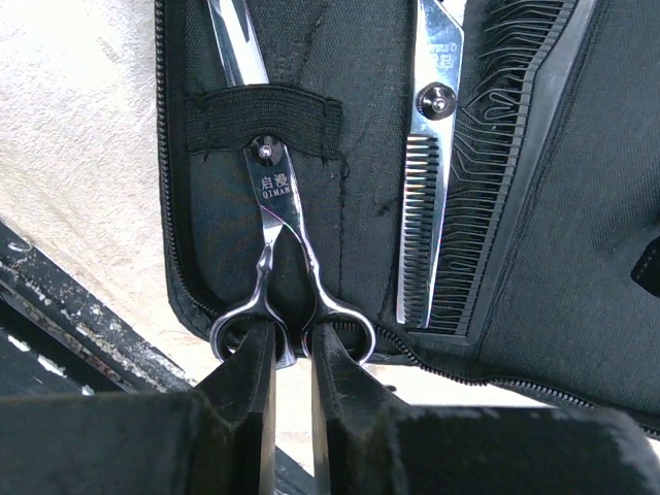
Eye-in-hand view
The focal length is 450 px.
Answer this for the image: the spot at pixel (120, 22) closer to the camera than the spot at pixel (89, 251)?
a. No
b. Yes
b

Tell me which of the spot at pixel (276, 449) and the spot at pixel (133, 160) is more distant from the lens.
a. the spot at pixel (133, 160)
b. the spot at pixel (276, 449)
b

From the camera's viewpoint, is the spot at pixel (207, 234) closer in than the spot at pixel (43, 370)?
a. Yes
b. No
a

